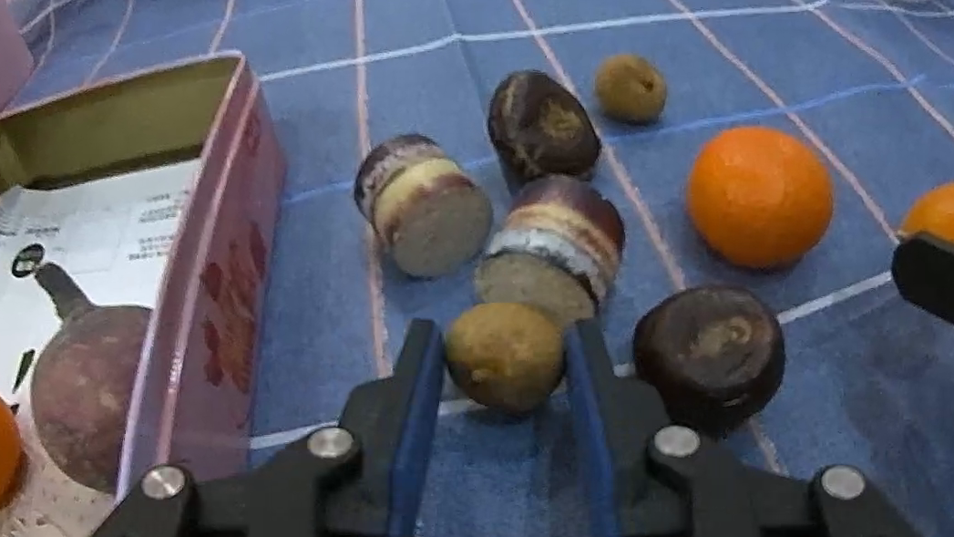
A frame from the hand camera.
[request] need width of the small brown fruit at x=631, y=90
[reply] 2.9 centimetres
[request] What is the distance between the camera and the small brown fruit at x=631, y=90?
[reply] 20.7 centimetres
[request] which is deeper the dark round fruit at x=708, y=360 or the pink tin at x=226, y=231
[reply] the pink tin
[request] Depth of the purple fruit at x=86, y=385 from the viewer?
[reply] 8.7 centimetres
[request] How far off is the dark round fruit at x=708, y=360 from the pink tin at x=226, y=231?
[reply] 12.9 centimetres
